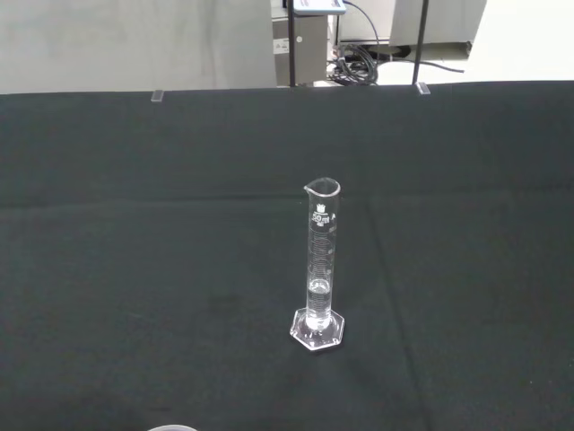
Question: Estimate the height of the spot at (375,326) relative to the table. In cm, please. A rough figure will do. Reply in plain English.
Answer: Measured up from the table, the spot at (375,326) is at 0cm.

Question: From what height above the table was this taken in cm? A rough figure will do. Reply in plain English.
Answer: The lens's height over the table is 49cm.

